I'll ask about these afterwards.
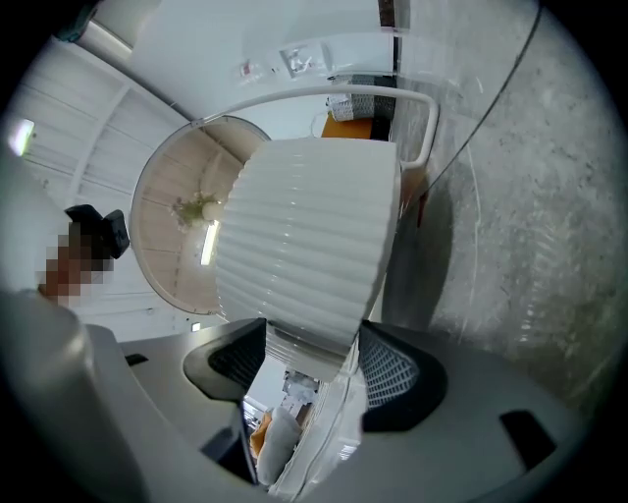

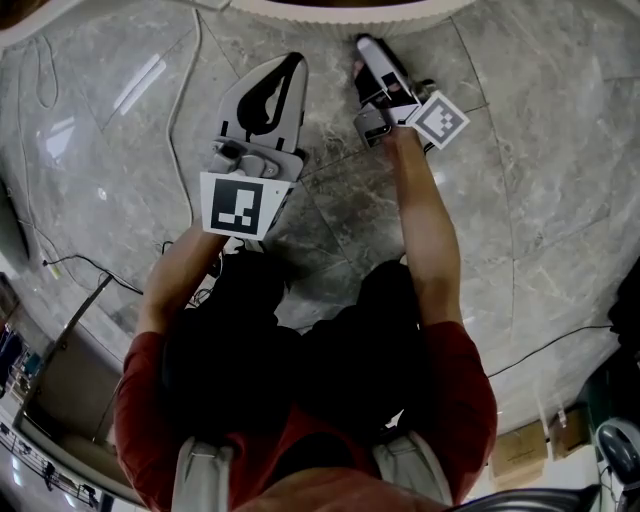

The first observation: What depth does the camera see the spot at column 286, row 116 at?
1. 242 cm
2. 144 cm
2
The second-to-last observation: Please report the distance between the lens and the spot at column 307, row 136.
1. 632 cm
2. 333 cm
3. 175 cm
3
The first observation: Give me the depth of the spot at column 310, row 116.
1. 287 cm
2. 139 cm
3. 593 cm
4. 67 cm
2
